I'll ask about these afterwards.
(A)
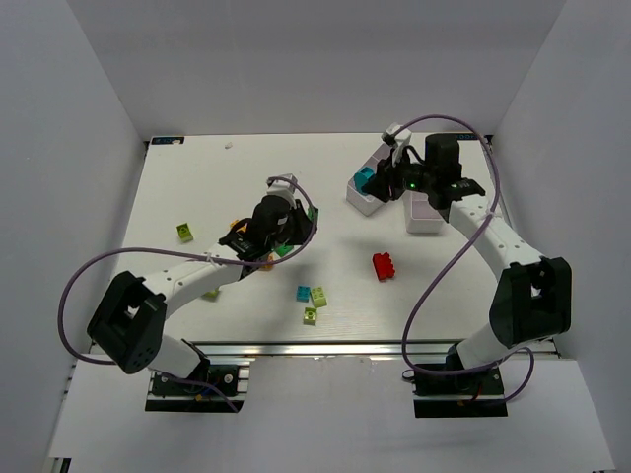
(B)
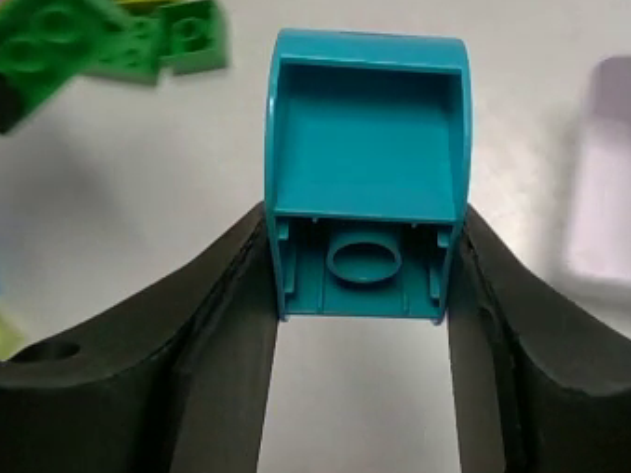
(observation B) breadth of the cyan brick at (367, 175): 3.4 centimetres.
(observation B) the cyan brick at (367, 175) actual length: 5.3 centimetres.
